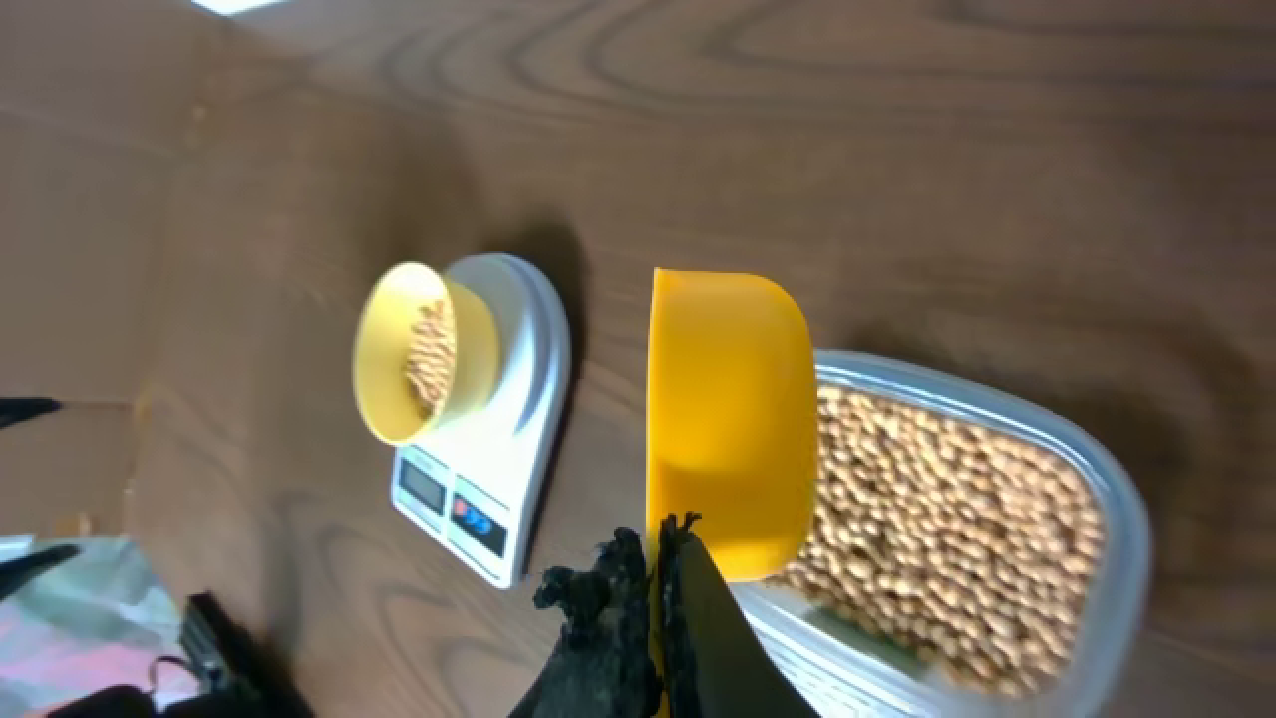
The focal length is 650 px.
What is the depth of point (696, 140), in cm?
39.7
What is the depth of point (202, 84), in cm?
95.7
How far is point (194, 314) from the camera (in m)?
0.896
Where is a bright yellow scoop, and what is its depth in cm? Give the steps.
Position in the image: (728, 356)
Endpoints: (649, 425), (817, 427)
Span in pixels = √((817 − 649)² + (427 − 425)²) = 168 px
Real span ≈ 3.1 cm
Distance from the camera = focal length × real span ÷ span in pixels = 650 × 3.1 ÷ 168 = 12.0 cm
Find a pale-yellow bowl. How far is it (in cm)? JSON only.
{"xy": [409, 288], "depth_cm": 45.0}
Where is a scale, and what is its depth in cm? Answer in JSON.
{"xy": [467, 479], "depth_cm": 46.7}
